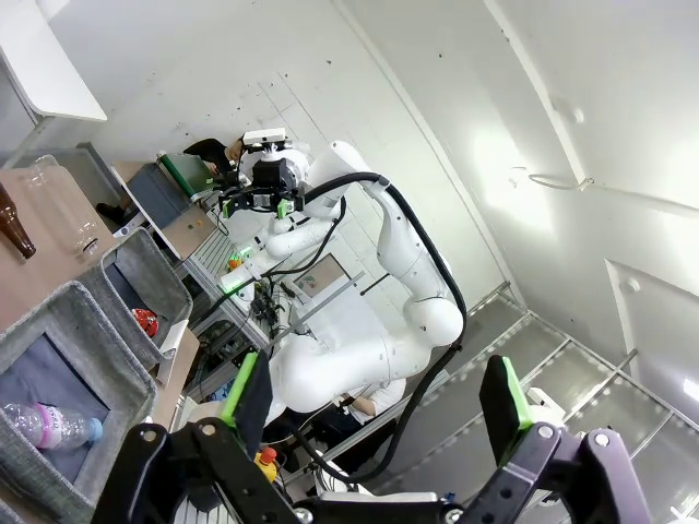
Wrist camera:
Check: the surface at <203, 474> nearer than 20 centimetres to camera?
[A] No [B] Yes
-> [B] Yes
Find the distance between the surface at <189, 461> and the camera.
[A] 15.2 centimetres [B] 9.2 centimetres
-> [B] 9.2 centimetres
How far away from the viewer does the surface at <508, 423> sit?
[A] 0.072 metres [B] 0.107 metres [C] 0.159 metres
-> [B] 0.107 metres
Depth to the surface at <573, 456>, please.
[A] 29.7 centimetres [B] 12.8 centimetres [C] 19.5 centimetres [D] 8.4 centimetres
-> [D] 8.4 centimetres
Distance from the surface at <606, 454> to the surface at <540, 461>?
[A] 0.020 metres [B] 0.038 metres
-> [A] 0.020 metres
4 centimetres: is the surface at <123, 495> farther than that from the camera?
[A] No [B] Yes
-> [B] Yes
